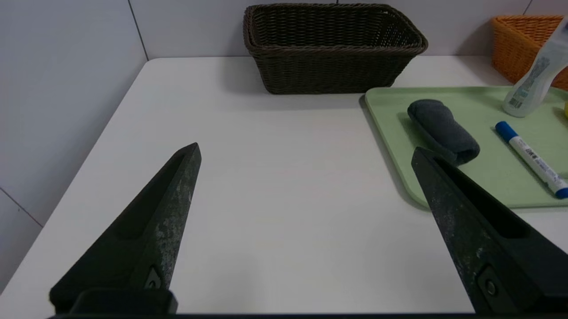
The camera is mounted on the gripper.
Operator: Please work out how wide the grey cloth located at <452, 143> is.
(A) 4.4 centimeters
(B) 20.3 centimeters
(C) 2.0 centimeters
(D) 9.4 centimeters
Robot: (A)
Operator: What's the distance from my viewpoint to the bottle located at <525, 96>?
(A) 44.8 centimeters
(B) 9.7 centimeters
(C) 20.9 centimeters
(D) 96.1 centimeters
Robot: (A)
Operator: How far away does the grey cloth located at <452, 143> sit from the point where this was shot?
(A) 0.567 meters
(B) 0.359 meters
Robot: (B)
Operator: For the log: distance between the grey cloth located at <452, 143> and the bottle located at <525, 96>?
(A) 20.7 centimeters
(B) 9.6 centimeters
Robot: (A)
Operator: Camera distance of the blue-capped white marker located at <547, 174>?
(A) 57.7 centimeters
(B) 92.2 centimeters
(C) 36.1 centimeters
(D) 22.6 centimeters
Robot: (C)
